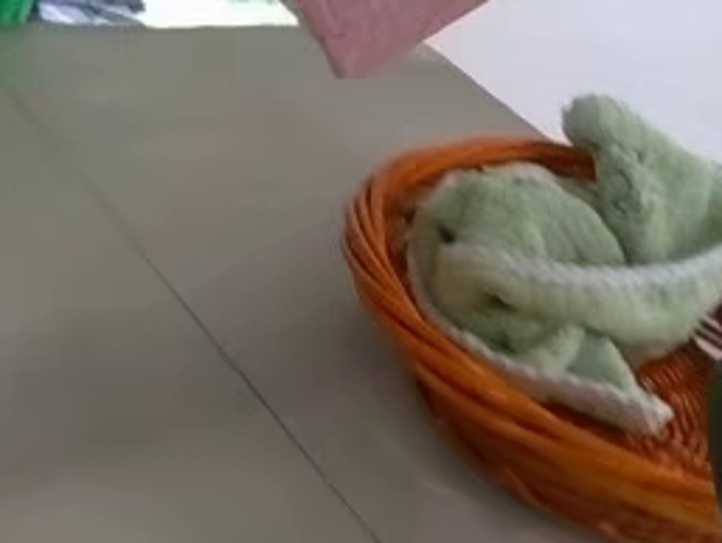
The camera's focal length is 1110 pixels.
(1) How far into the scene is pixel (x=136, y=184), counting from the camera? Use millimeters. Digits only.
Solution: 570
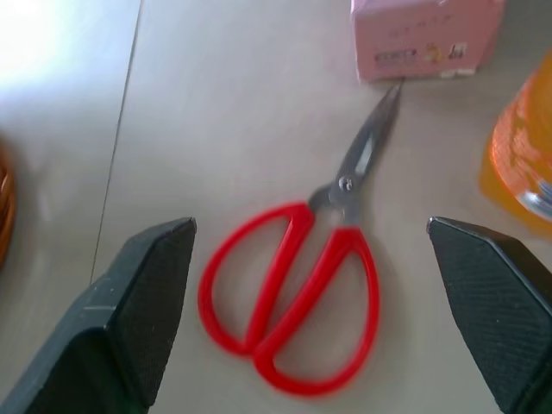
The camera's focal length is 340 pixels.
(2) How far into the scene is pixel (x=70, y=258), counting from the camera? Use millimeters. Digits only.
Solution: 198
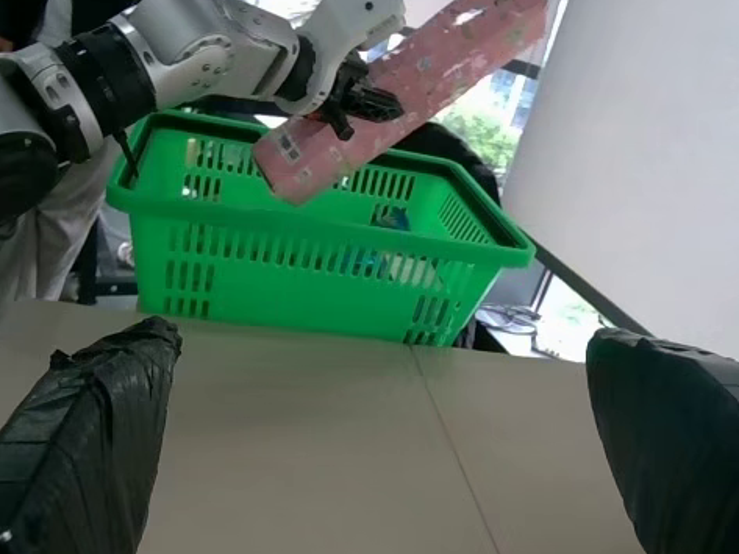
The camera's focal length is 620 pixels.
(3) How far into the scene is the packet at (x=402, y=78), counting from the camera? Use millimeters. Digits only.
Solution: 486
